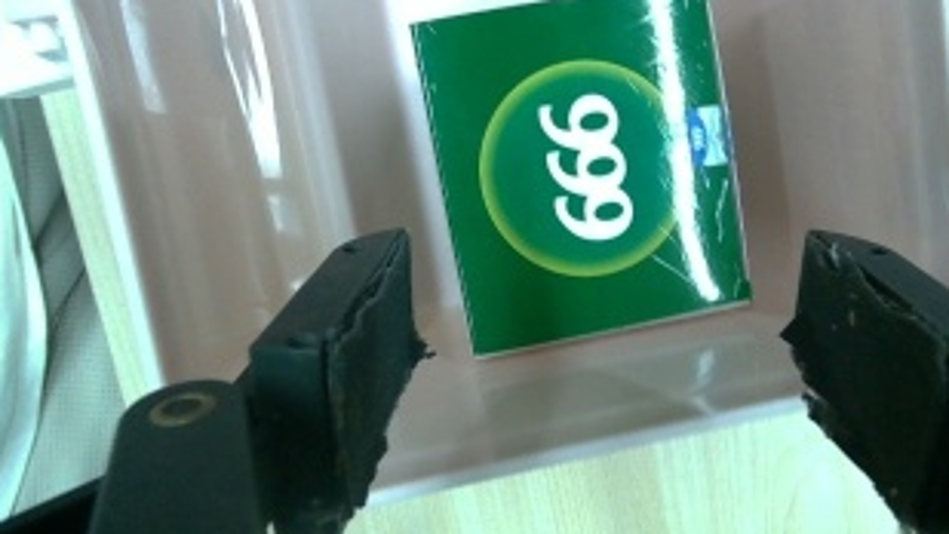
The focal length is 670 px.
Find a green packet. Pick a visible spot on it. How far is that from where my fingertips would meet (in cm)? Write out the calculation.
Where the fingertips would meet: pixel (597, 284), depth ~ 11.2 cm
Green packet: pixel (575, 102), depth ~ 16.7 cm
Forward = object depth - fingertip depth = 16.7 - 11.2 = 5.5 cm
Right of the fingertips ~ -0.1 cm
Down from the fingertips ~ -4.1 cm
Total distance = sqrt(forward**2 + right**2 + down**2) = sqrt(5.5**2 + (-0.1)**2 + (-4.1)**2) = 6.9 cm
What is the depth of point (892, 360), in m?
0.079
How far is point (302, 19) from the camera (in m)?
0.226
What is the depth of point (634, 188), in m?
0.171
